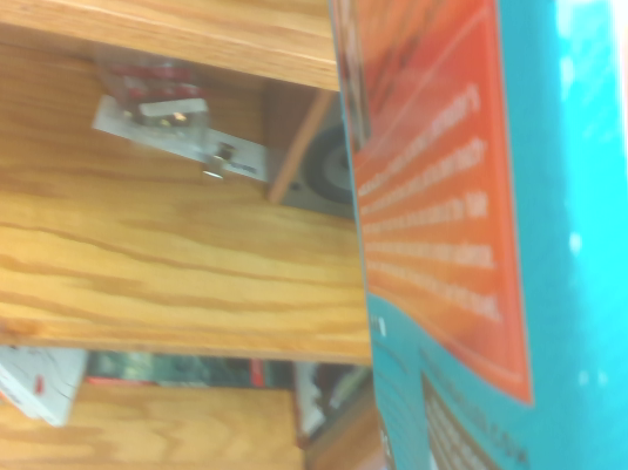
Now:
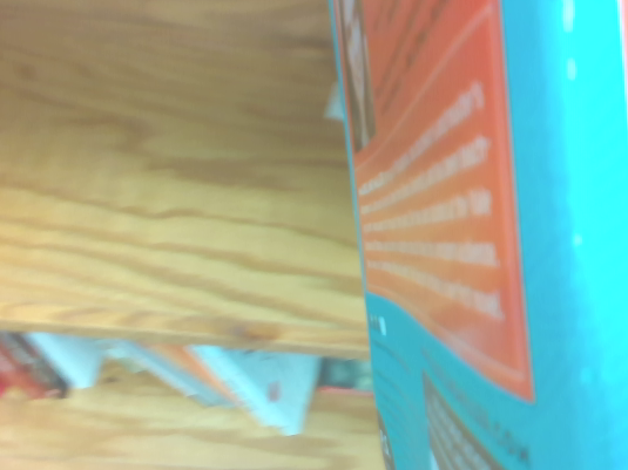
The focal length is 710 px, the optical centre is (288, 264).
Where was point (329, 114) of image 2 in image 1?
[96, 126]
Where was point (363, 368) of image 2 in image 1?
[130, 359]
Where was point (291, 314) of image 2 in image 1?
[52, 312]
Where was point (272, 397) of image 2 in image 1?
[38, 390]
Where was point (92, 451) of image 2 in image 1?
out of view
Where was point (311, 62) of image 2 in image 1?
[79, 78]
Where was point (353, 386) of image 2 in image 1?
[121, 376]
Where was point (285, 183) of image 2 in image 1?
[50, 191]
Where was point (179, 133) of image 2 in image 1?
out of view
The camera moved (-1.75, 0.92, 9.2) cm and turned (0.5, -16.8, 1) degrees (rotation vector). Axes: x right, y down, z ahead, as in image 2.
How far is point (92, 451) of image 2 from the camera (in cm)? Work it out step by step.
In image 1: out of view, so can't triangulate
Depth by eye: about 83.5 cm
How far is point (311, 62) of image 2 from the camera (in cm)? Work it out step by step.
In image 1: (79, 78)
Lens distortion: small
Corrected for the turn = (79, 78) rotated by (-0.5, 16.8, -1) degrees = (290, 94)
Shift in y = 94 - 62 = 32 px
Pixels from centre = 94 - 264 = -170 px
Depth = (focal length * move down - pixels from centre * move ahead) / shift = (710 * 0.92 - (-170) * 9.2) / 32 = (653.2 - (-1564)) / 32 = 2217.2 / 32 = 69.3 cm
